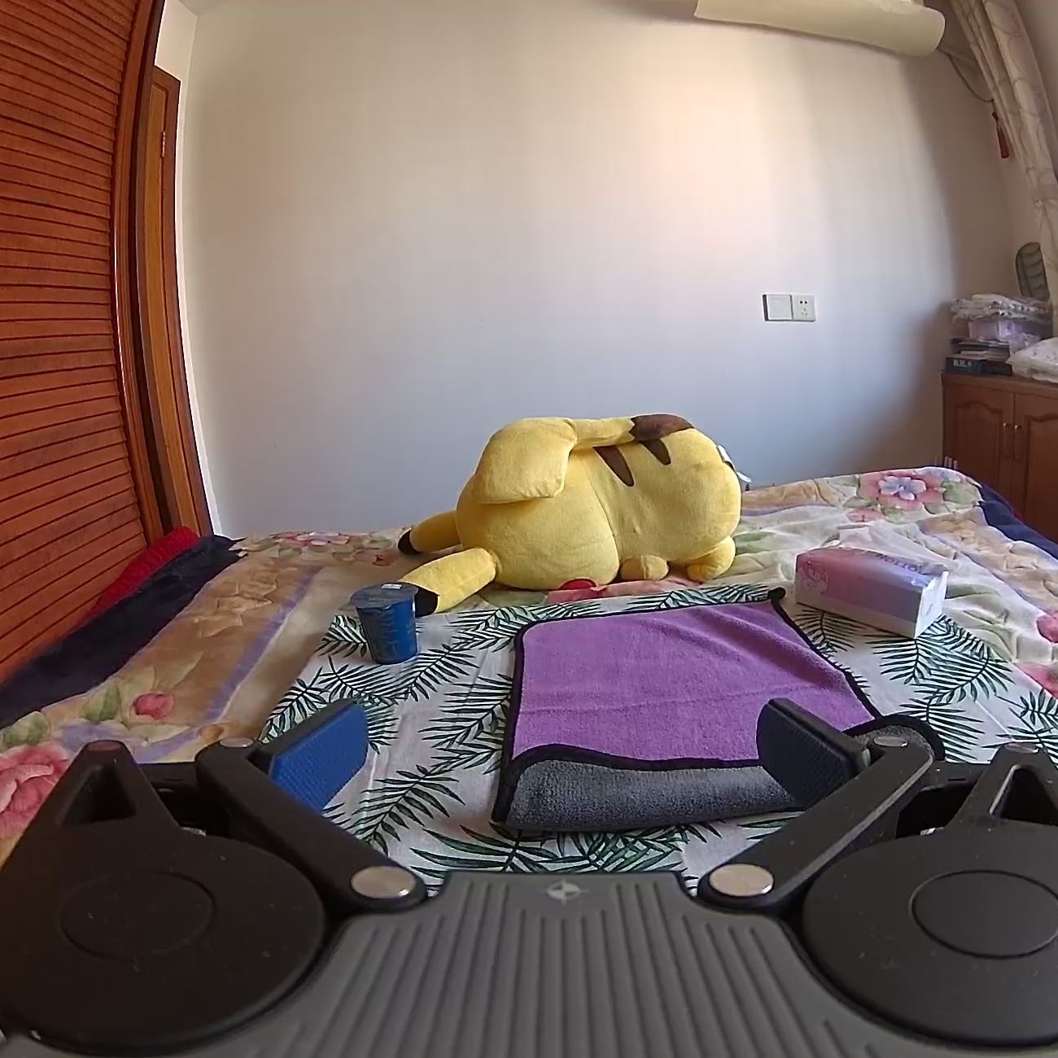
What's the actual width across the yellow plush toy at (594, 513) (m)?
It's about 0.213 m across.

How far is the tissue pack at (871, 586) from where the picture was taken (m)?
Its depth is about 0.552 m.

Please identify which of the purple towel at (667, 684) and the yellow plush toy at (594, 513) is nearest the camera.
the purple towel

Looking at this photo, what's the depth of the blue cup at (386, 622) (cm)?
The camera is 55.9 cm from the blue cup at (386, 622).

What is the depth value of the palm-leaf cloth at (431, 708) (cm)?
Approximately 49.6 cm.

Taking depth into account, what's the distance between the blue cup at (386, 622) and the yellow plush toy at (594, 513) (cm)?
My estimate is 31.6 cm.

